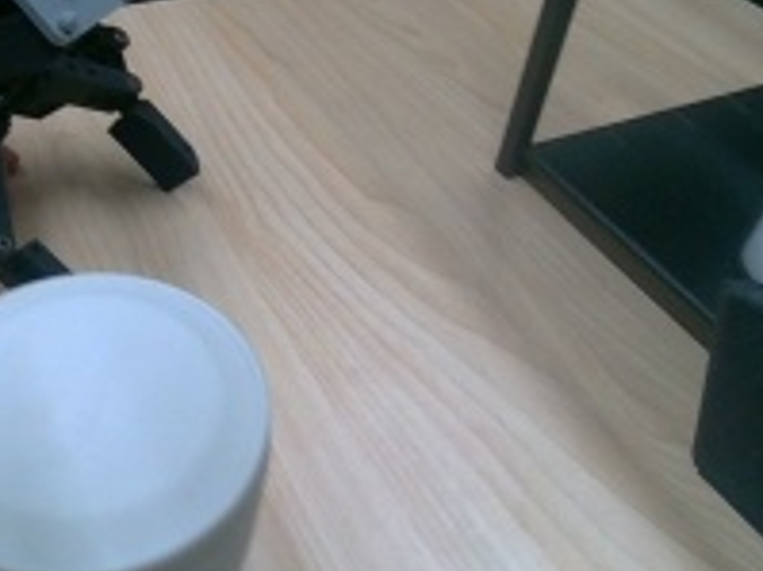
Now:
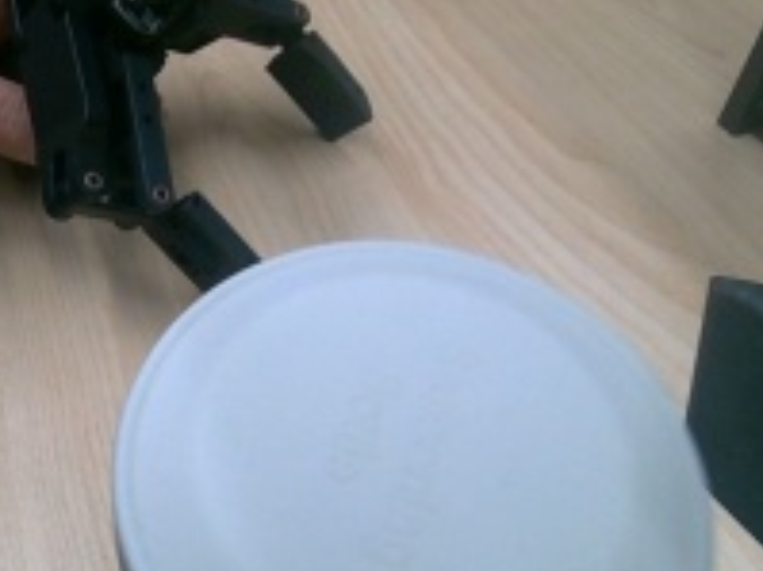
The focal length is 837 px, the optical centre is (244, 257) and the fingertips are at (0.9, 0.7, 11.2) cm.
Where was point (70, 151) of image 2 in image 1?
out of view
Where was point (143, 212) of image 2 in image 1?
out of view
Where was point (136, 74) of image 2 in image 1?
out of view
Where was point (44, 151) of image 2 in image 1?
out of view
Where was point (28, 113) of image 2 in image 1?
out of view
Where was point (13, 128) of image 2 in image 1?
out of view
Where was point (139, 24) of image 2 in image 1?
out of view
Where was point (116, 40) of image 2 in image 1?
out of view
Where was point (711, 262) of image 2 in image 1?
[479, 285]
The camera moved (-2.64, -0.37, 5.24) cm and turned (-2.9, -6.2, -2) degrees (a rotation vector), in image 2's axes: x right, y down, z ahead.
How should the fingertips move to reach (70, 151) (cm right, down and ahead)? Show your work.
Match in image 1: out of view, so can't triangulate
Estimated depth: about 24.6 cm
Right of the camera = (x - centre x) * depth / focal length = (70 - 244) * 24.6 / 837 = -5.1 cm
Down from the camera = (y - centre y) * depth / focal length = (151 - 257) * 24.6 / 837 = -3.1 cm
From the fingertips = (right, down, depth) - fingertips = (-5.1, -3.1, 24.6) - (0.9, 0.7, 11.2) = (-6.0, -3.8, 13.4) cm
Between the fingers? no
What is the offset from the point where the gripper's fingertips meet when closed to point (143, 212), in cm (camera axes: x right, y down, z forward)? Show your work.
Match in image 1: out of view, so can't triangulate
Estimated depth: about 25.2 cm
Right of the camera = (x - centre x) * depth / focal length = (143 - 244) * 25.2 / 837 = -3.0 cm
Down from the camera = (y - centre y) * depth / focal length = (212 - 257) * 25.2 / 837 = -1.4 cm
From the fingertips = (right, down, depth) - fingertips = (-3.0, -1.4, 25.2) - (0.9, 0.7, 11.2) = (-3.9, -2.1, 14.0) cm
Between the fingers? no
